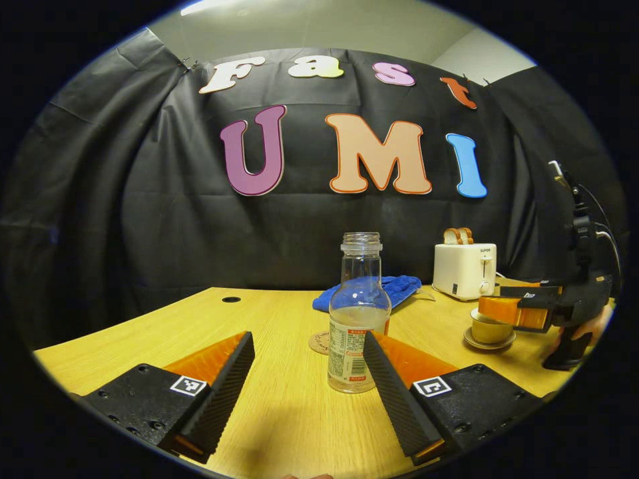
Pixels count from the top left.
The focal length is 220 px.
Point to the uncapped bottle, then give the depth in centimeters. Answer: x=357, y=319, 16.1 centimeters
